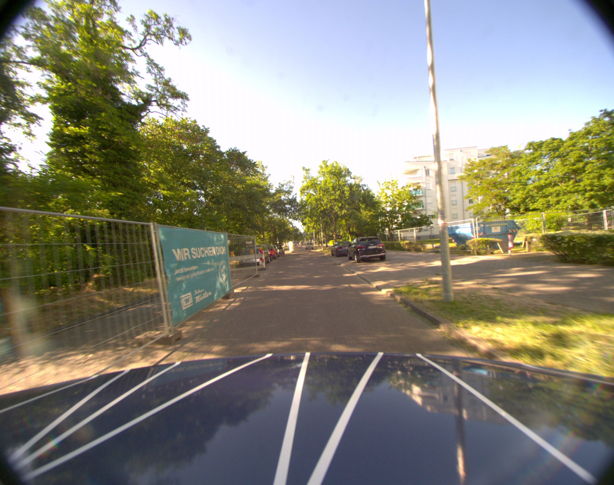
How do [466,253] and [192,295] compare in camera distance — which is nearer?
[192,295]

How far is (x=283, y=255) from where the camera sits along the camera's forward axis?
29086 mm

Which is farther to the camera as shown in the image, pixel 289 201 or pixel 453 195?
pixel 453 195

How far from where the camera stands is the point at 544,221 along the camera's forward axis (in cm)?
1174

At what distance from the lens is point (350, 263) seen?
14.7 meters

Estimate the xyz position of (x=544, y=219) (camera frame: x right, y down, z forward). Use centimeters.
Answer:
(1301, -139, 1189)

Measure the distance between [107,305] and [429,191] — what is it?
163 ft

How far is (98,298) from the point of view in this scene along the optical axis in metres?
7.49

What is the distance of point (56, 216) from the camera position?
18.8ft

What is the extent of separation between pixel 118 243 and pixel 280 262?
1197 centimetres

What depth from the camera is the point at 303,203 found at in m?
34.2

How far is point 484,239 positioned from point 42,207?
1898cm

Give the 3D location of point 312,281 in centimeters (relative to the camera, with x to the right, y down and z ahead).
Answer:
(19, 156, 922)

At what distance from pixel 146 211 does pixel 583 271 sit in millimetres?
17070

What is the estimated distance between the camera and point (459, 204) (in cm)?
4346

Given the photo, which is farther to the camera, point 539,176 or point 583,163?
point 539,176

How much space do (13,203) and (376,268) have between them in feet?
39.6

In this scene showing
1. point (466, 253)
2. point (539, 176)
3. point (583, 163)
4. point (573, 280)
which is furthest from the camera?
point (539, 176)

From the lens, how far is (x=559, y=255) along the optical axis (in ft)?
24.1

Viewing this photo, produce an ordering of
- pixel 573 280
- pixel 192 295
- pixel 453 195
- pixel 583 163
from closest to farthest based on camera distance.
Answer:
pixel 192 295
pixel 573 280
pixel 583 163
pixel 453 195

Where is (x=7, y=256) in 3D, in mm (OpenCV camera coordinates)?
(-6705, 267, 4809)

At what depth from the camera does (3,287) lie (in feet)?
15.2

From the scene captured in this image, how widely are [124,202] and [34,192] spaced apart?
430 centimetres
